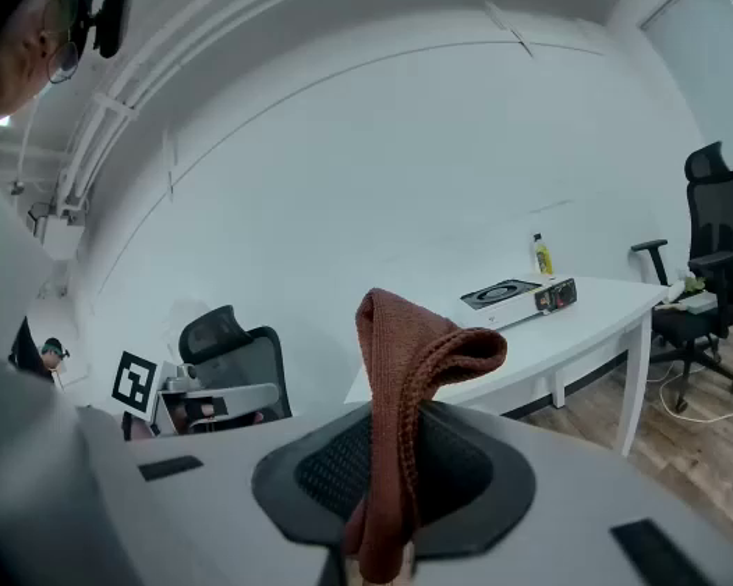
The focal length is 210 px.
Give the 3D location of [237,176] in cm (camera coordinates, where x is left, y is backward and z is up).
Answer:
(75.3, -105.2, 66.4)

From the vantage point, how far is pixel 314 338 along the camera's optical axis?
106.8 centimetres

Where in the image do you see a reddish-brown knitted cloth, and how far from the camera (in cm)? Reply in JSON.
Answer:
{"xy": [403, 390], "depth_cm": 8.6}

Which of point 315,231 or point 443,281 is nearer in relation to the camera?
point 443,281

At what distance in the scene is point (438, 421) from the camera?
71mm

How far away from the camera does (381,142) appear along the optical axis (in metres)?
0.89

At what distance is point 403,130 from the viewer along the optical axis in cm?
85.8

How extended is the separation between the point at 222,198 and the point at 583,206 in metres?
2.00

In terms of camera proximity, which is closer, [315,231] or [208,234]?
[315,231]

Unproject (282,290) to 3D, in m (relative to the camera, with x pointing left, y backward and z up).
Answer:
(0.436, -1.069, 0.015)

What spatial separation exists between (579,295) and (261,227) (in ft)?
4.56

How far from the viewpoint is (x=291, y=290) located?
1058 millimetres

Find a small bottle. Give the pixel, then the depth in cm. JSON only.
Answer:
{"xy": [542, 256], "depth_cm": 74.3}

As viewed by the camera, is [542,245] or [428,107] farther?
[428,107]

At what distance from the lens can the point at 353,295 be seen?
3.279 feet

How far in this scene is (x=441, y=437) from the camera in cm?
6.8

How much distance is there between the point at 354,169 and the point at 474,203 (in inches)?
22.99

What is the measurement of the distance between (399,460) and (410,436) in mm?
13

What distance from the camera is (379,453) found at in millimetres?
79
